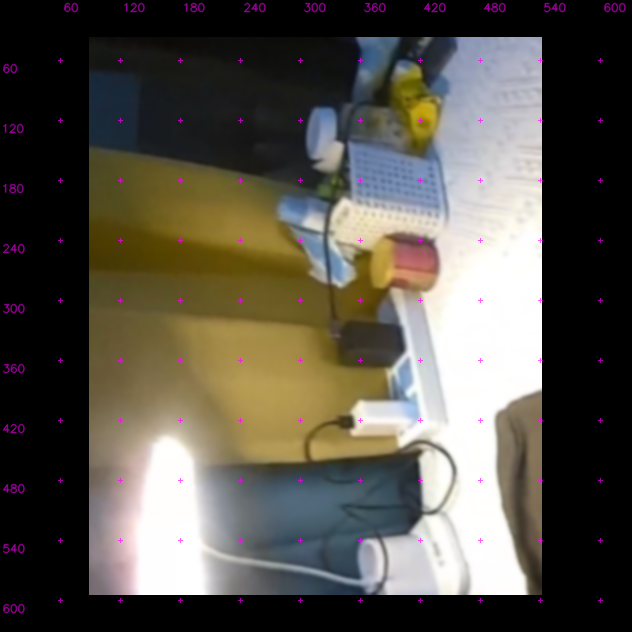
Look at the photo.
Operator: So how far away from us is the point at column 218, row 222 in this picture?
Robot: ~54.9 centimeters
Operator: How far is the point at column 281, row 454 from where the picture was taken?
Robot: ~50.9 centimeters
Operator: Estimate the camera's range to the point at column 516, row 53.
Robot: ~43.0 centimeters
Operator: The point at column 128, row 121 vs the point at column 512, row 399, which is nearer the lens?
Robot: The point at column 512, row 399
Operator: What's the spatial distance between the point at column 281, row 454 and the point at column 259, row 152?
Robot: ~65.5 centimeters
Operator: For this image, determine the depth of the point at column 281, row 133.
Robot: ~97.7 centimeters
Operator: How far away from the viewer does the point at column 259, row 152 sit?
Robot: ~96.0 centimeters
